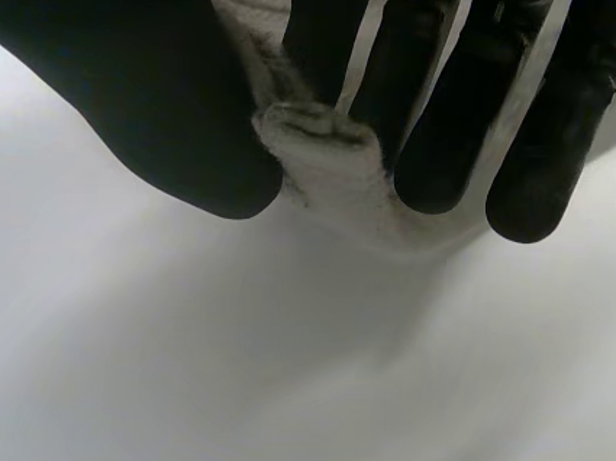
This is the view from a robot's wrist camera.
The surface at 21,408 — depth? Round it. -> It's roughly 28 cm from the lens.
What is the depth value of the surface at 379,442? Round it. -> 29 cm, roughly.
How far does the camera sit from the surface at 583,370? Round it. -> The camera is 31 cm from the surface at 583,370.
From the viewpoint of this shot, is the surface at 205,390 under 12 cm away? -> no
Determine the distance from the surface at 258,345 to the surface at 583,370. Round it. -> The distance is about 18 cm.
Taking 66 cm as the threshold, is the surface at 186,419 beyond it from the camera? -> no
